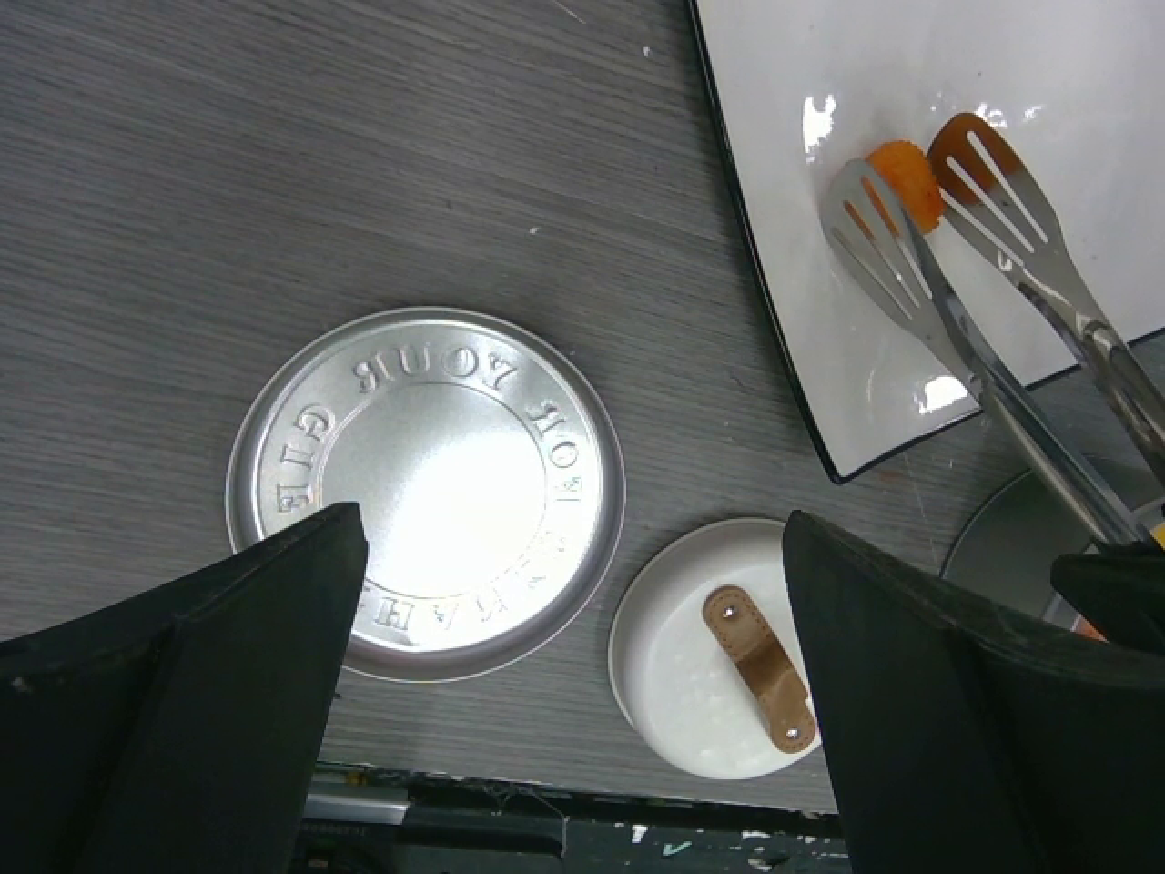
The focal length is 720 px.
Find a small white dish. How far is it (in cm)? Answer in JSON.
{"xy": [681, 692], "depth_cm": 27.4}
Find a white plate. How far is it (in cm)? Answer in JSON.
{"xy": [823, 81], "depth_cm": 24.8}
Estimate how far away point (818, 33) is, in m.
0.244
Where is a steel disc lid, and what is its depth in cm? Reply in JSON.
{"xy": [470, 441], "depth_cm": 26.2}
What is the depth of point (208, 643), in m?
0.086
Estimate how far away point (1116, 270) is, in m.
0.289
